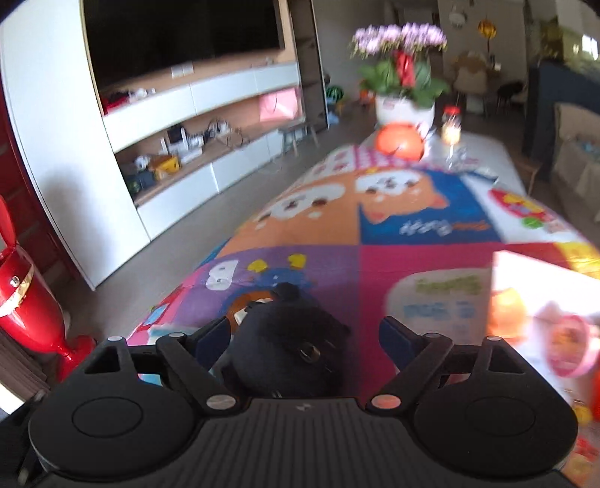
### How far is point (452, 262) from where the picture was taken? (Unit: metres) Roughly is fine.
0.3 meters.

### How much farther than point (542, 257) is point (142, 214) from the camera? (Unit: metres) Roughly is fine.
1.1 meters.

### How far does the camera sit from point (143, 247)? (Unit: metres) Roughly is fine.
1.4 meters.

### Say whether point (476, 60) sits closer to the lens than point (457, 413) does.
Nope.

